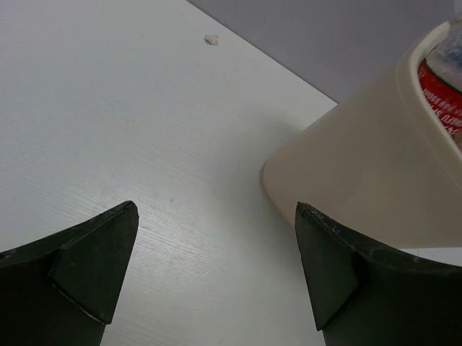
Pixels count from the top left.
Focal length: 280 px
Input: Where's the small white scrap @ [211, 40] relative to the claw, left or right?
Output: left
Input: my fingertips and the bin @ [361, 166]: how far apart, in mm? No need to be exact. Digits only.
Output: 203
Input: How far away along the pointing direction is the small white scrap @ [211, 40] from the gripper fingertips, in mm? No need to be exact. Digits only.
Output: 427
